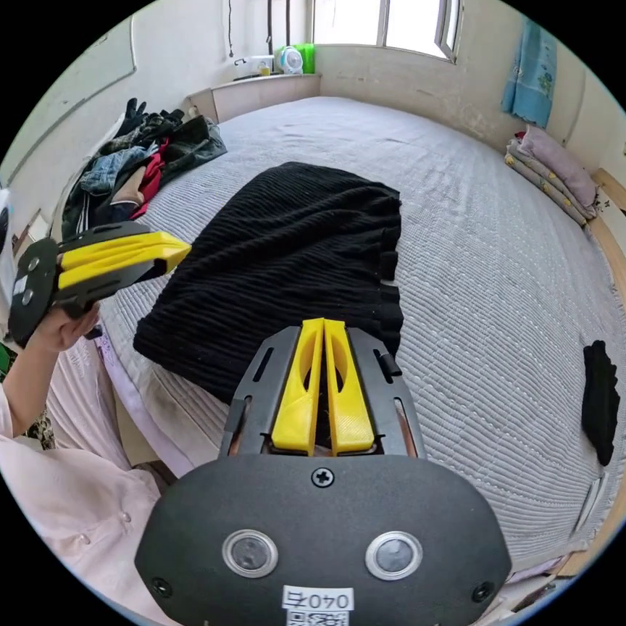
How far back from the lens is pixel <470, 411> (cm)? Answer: About 14.7 cm.
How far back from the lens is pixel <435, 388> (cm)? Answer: About 16.1 cm.
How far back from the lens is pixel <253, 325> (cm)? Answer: About 18.6 cm.
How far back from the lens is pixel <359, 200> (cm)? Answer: About 26.9 cm.
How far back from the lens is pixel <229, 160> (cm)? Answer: About 40.9 cm.
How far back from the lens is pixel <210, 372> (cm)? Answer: About 16.3 cm.
